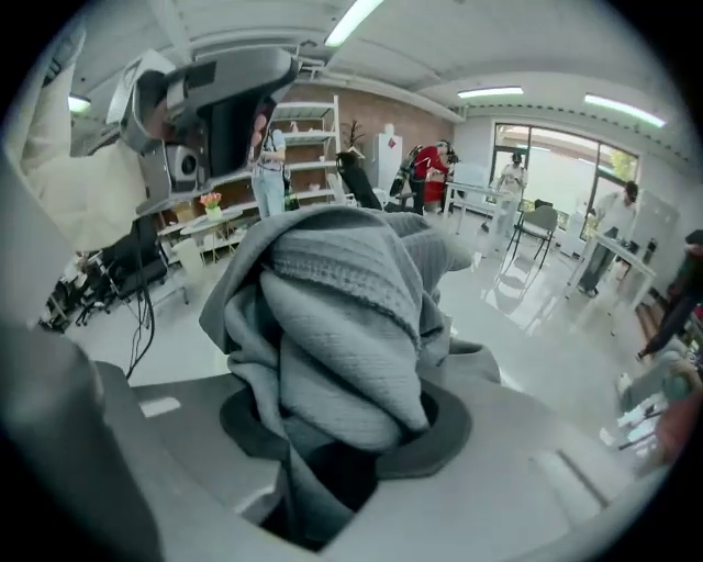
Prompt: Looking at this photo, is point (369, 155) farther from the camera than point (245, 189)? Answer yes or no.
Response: Yes

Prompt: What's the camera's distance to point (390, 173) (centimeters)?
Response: Approximately 274cm

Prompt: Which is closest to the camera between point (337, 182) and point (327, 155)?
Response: Point (337, 182)

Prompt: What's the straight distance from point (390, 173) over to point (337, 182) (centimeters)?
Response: Approximately 148cm

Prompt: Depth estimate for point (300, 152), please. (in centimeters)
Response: Approximately 245cm

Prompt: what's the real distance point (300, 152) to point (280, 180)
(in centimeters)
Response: Approximately 161cm

